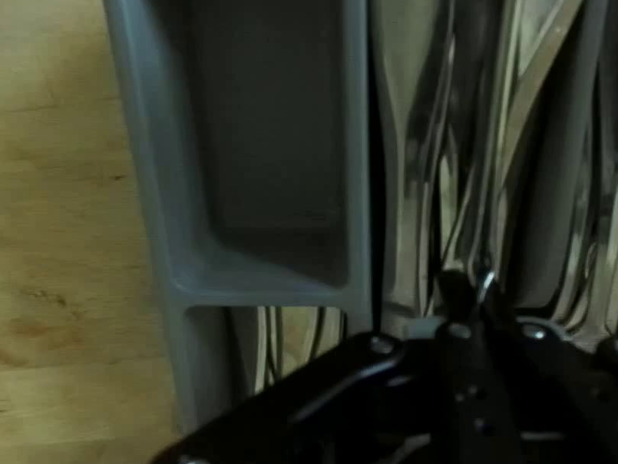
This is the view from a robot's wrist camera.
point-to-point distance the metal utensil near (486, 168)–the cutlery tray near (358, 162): 1.6 in.
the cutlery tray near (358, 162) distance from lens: 6.8 in.
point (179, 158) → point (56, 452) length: 7.4 in.
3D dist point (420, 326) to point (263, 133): 3.6 in.
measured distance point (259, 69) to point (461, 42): 2.9 in.
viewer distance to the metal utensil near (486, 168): 6.9 in.
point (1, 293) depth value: 10.2 in.
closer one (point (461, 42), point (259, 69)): Point (461, 42).
